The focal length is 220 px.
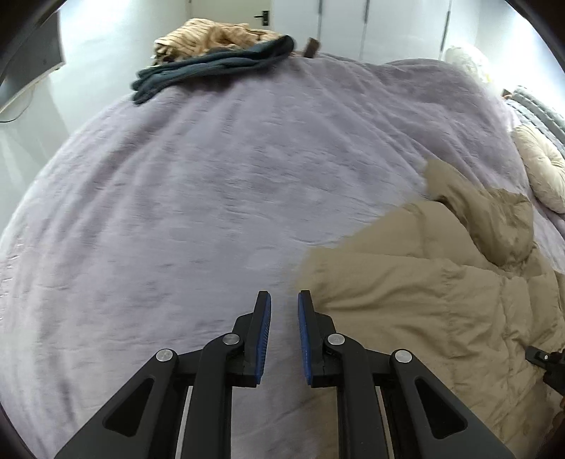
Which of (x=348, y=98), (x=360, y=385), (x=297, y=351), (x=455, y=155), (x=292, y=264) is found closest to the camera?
(x=360, y=385)

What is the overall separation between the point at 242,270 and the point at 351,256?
8.4 centimetres

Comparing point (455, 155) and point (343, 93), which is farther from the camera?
point (343, 93)

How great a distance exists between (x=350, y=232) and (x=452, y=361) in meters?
0.143

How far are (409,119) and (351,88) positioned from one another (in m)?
0.168

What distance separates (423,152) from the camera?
1.014 feet

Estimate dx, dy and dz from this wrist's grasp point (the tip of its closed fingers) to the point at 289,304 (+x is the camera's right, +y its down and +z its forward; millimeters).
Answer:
(4, 12, 26)

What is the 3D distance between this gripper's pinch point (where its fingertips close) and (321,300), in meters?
0.026

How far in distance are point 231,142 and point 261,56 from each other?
0.335m

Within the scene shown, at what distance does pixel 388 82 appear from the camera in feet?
1.483

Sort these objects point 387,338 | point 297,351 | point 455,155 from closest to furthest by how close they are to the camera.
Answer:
1. point 387,338
2. point 297,351
3. point 455,155

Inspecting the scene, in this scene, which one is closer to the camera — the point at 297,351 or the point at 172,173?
the point at 297,351

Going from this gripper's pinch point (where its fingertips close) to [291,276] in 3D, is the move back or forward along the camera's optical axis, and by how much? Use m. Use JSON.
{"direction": "forward", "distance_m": 0.039}

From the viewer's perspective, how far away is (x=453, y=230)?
0.532 ft

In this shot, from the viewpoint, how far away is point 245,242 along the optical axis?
0.183 m

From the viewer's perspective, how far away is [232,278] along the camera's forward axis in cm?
16.4

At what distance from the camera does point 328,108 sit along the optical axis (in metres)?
0.354

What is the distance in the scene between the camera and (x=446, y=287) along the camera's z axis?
0.406 feet

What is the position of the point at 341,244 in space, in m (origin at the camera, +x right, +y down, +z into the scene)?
(0.050, 0.003, 0.190)

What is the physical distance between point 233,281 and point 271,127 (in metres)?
0.240

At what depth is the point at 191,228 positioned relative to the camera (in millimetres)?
185

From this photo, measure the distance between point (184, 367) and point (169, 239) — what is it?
0.464 feet

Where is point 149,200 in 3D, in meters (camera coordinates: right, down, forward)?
(-0.147, -0.044, 0.203)

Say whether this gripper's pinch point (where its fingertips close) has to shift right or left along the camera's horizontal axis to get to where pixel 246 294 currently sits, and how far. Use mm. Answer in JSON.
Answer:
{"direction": "left", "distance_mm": 28}

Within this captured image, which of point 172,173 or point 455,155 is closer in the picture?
point 172,173

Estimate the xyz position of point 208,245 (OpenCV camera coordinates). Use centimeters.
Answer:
(-6.5, 0.3, 17.7)

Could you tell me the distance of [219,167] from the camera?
236 mm
